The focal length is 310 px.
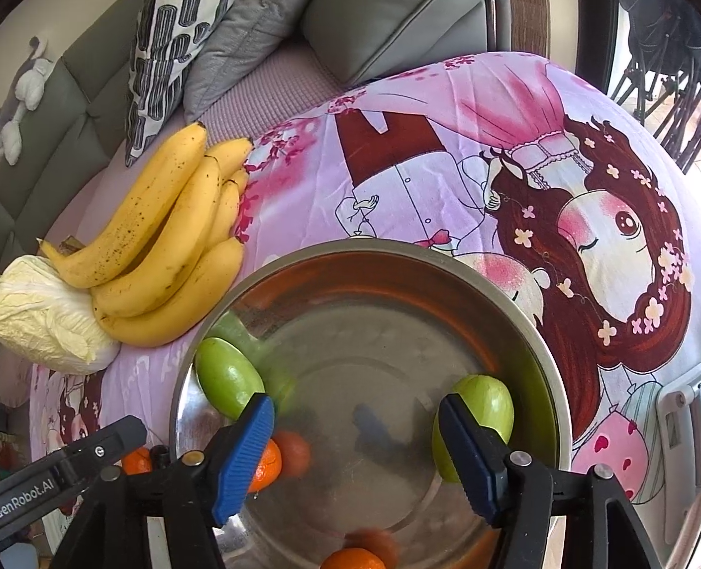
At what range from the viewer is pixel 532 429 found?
116 mm

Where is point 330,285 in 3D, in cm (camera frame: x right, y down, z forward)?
(-1.2, 0.1, 18.6)

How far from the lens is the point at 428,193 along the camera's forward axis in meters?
0.206

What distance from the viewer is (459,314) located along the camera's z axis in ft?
0.501

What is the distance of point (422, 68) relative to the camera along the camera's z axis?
0.935ft

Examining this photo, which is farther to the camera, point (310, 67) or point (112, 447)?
point (310, 67)

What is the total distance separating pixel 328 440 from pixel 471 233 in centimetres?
15.4

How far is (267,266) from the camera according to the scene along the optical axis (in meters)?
0.186

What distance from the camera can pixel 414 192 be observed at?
0.692 ft

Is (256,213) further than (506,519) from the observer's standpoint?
Yes

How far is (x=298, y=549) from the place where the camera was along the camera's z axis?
138 millimetres

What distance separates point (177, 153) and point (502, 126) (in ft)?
0.821

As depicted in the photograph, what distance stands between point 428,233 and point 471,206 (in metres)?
0.037

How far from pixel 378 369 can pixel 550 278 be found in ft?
0.382

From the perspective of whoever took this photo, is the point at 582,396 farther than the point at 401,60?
No

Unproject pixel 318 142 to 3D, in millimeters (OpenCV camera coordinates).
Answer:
(-31, -139, 273)

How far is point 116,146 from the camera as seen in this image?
0.718 meters
